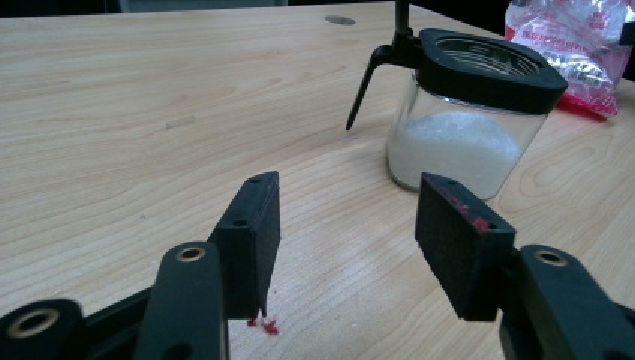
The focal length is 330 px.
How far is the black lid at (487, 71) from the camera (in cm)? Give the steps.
Real span ≈ 7.0 cm
Opposite edges: (422, 59), (567, 86)
Apparent span = √((567 − 422)² + (86 − 59)²) = 147 px
Distance = focal length × real span / apparent span = 330 × 7.0 / 147 = 15.7 cm
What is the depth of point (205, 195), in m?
0.186
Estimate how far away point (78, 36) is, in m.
0.333
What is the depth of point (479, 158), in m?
0.185
